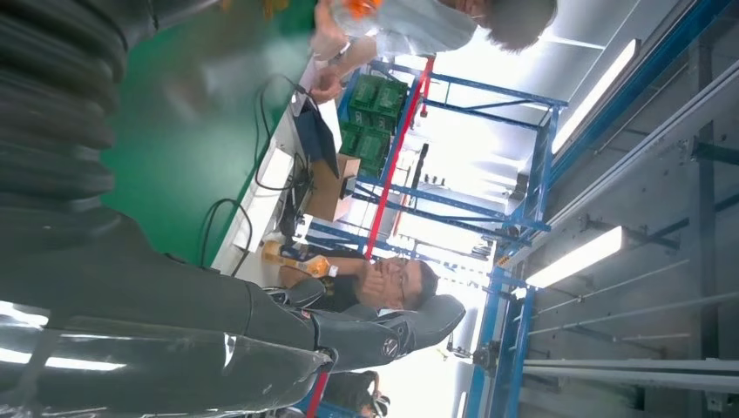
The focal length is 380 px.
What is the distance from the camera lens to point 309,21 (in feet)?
3.053

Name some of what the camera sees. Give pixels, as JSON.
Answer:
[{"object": "worktop", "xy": [183, 157]}]
